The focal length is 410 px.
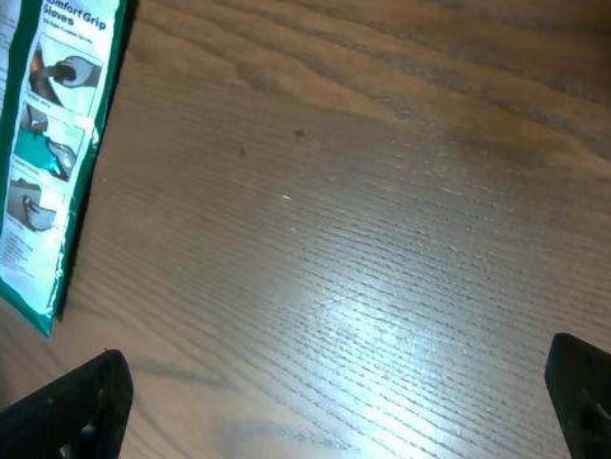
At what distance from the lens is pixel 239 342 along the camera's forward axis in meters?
0.257

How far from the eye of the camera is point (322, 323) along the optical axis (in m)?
0.230

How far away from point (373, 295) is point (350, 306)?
0.015 meters

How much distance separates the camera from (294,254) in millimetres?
232

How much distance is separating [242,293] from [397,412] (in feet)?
0.362

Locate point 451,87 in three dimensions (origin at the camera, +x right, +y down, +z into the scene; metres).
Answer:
(0.067, -0.065, 0.184)

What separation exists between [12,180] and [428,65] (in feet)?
0.969

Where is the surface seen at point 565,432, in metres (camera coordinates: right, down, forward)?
(0.057, 0.044, 0.086)

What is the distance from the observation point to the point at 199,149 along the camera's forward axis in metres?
0.252

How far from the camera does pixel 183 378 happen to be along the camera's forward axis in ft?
0.928

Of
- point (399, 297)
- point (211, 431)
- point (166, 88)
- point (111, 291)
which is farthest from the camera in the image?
point (111, 291)

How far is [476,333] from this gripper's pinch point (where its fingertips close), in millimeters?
126

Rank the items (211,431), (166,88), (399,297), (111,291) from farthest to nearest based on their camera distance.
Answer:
(111,291) > (211,431) > (166,88) > (399,297)

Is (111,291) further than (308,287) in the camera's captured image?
Yes

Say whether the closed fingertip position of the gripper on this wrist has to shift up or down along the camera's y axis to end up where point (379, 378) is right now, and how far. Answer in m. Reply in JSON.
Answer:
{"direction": "down", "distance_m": 0.045}

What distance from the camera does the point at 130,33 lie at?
0.265 m

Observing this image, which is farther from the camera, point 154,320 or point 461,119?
point 154,320

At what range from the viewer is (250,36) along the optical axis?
227mm

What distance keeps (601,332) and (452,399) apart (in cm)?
7.5

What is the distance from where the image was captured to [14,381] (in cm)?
37.7

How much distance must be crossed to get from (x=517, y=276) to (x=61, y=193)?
0.287 metres

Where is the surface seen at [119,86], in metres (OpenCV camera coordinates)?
(-0.121, -0.093, 0.274)

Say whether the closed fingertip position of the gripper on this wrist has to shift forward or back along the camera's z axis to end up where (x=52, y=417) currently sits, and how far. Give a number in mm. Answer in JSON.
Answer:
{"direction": "back", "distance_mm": 21}

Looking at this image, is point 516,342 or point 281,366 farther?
point 281,366

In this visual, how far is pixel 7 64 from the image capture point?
0.961 ft

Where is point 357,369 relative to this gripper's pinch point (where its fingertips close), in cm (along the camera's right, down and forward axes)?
(2.3, 4.1, 12.9)

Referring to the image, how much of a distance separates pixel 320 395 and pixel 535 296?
128 millimetres
